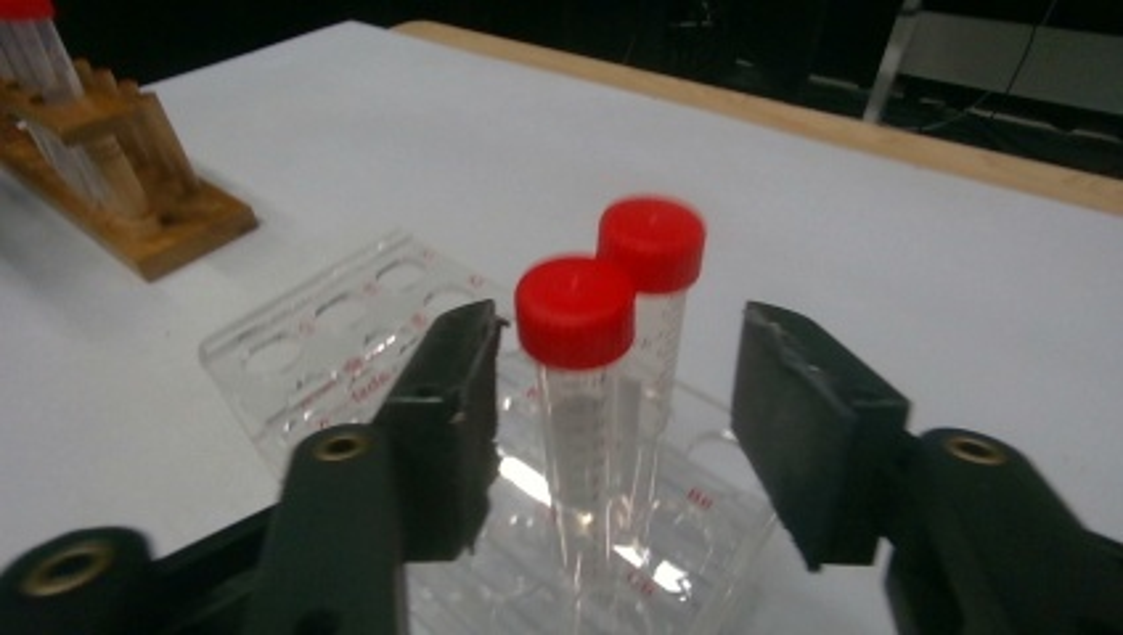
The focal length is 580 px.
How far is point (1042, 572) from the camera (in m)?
0.048
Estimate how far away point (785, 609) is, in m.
0.179
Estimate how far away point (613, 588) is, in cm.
17.9
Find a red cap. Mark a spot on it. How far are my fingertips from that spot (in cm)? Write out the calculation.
Where the fingertips would meet: pixel (606, 350), depth: about 11.2 cm
Red cap: pixel (576, 292), depth: about 9.7 cm
Ahead = object depth - fingertip depth = 9.7 - 11.2 = -1.5 cm
Right of the fingertips: about -0.6 cm
Down from the fingertips: about -1.1 cm
Total distance = sqrt(ahead^2 + right^2 + down^2) = sqrt((-1.5)^2 + (-0.6)^2 + (-1.1)^2) = 2.0 cm
